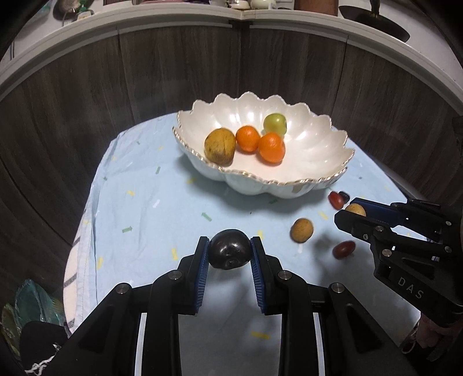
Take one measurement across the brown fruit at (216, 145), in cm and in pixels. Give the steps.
Actual size ≈ 4.8 cm
Edges: (204, 143), (235, 149)
Apparent size = √((235 − 204)² + (149 − 143)²) = 32 px
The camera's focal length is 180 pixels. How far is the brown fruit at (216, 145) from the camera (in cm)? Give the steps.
Distance from the camera = focal length × actual size / apparent size = 180 × 4.8 / 32 = 27.0 cm
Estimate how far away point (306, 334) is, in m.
0.040
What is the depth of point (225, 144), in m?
0.256
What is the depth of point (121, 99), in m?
0.348
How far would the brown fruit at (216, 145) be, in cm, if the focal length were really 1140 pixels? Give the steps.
Distance from the camera = focal length × actual size / apparent size = 1140 × 4.8 / 32 = 171.0 cm
